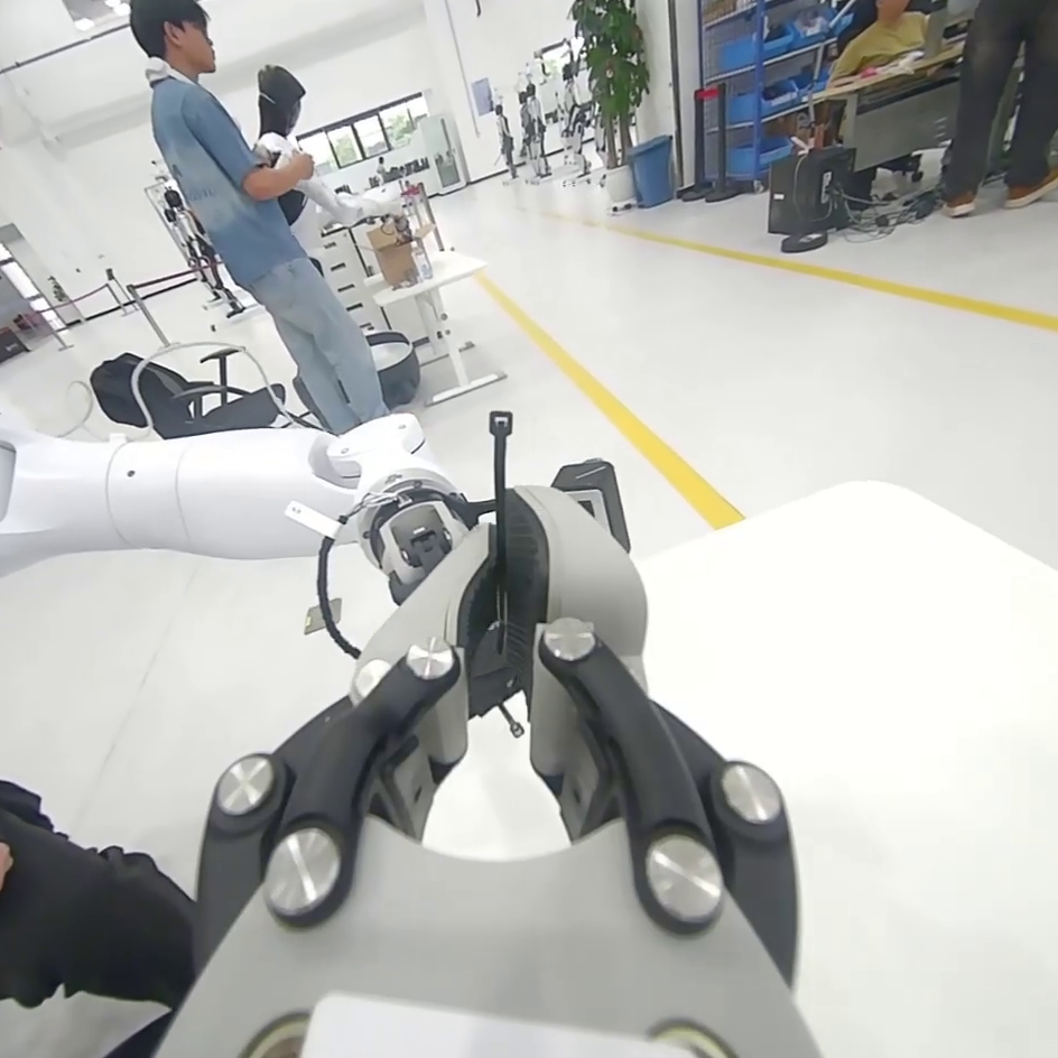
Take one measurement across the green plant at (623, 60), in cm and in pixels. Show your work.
Physical size ~ 46.4 cm
Edge pixels: (588, 69), (645, 55)
Apparent size = sqrt((645 - 588)**2 + (69 - 55)**2) = 59 px
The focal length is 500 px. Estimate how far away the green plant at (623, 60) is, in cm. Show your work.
Depth = focal length * physical size / apparent size = 500 * 46.4 / 59 = 393.2 cm
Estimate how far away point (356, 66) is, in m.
5.447
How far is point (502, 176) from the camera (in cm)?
623.3
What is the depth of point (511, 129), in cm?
591.5
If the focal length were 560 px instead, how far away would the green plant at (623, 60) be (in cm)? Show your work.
Depth = focal length * physical size / apparent size = 560 * 46.4 / 59 = 440.4 cm
